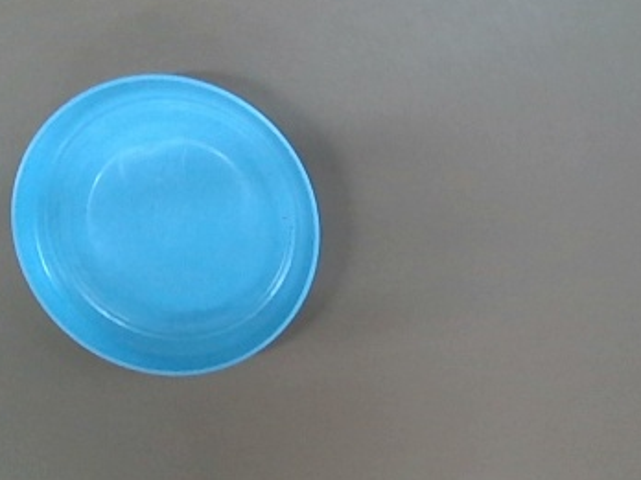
Camera distance of the blue plate, in centimeters?

47.6

Would you mind estimating how wide the blue plate is, in centimeters?

19.8

